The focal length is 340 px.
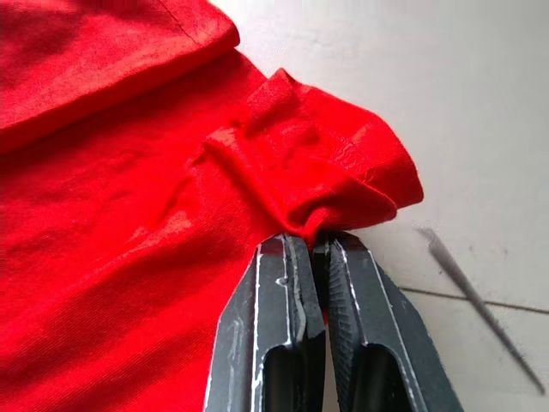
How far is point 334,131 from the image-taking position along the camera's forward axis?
107mm

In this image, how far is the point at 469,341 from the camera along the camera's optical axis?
11.3cm

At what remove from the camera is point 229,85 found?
14.5 cm

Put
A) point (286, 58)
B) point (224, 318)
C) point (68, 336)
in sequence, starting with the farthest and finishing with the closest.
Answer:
point (286, 58) → point (68, 336) → point (224, 318)

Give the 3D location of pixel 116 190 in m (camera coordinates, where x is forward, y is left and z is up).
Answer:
(0.121, 0.058, 0.005)

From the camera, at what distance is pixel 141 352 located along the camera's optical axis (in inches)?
3.61

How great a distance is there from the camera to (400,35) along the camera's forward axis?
181 millimetres

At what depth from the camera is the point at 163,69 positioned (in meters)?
0.132

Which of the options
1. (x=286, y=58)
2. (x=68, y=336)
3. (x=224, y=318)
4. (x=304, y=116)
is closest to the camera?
(x=224, y=318)

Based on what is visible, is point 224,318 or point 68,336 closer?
point 224,318

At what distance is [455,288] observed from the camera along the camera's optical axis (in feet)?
0.392

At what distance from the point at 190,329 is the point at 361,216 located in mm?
58

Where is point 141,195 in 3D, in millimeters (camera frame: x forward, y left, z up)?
(121, 48, 3)

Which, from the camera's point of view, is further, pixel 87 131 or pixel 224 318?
pixel 87 131

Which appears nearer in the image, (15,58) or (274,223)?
(274,223)

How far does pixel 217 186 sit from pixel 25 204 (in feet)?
0.223

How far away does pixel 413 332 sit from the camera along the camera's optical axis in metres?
0.060

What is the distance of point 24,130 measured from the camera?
0.120 metres

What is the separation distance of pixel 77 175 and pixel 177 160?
0.037m

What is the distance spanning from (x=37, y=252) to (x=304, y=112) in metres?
0.099

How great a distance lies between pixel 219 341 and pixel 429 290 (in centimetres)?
8.6

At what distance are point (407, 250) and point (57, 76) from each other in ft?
0.493

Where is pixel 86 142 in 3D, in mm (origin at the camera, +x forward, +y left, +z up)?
(129, 73, 24)
